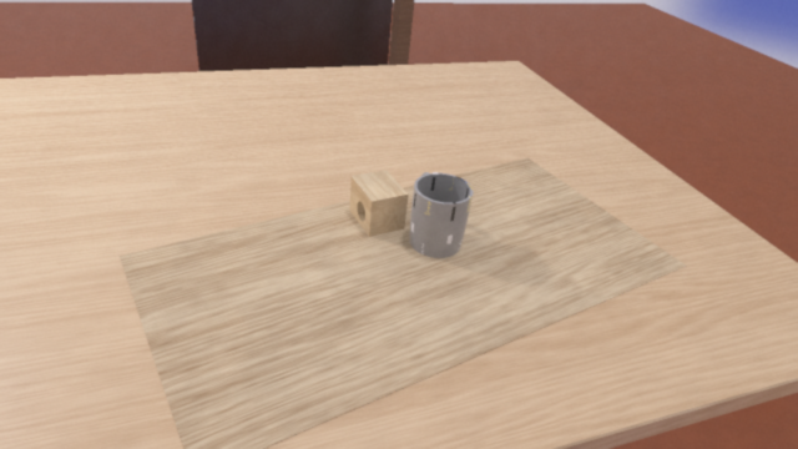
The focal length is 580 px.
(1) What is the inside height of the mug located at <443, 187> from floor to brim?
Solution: 79 mm.
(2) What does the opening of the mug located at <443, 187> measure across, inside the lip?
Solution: 67 mm.
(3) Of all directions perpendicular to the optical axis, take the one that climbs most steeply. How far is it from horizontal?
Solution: 55 deg.
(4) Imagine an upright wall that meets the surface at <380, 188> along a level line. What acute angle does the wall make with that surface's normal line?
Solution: 0 deg.
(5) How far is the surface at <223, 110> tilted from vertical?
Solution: 90 deg.
